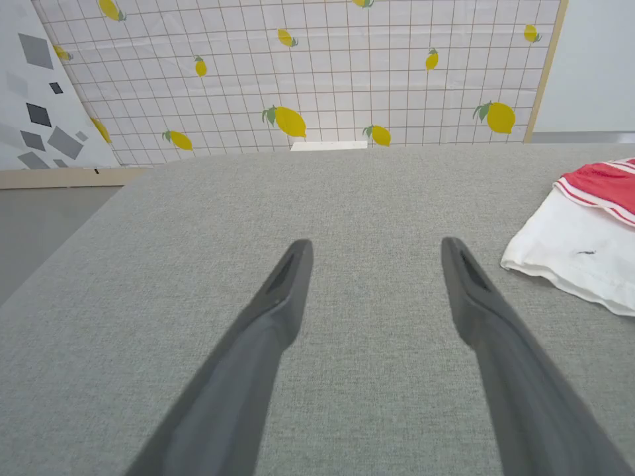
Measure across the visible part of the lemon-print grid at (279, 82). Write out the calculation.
Real size ≈ 124.9 cm
Endpoints: (73, 82), (537, 82)
Apparent size = 537 - 73 = 464 px
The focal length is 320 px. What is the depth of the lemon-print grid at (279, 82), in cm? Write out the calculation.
Distance from the camera = focal length × real size / apparent size = 320 × 124.9 / 464 = 86.1 cm
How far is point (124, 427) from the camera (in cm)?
17.6
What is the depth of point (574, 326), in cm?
20.6
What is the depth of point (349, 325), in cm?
21.4
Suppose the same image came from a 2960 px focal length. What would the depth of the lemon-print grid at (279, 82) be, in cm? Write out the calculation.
Distance from the camera = focal length × real size / apparent size = 2960 × 124.9 / 464 = 796.8 cm
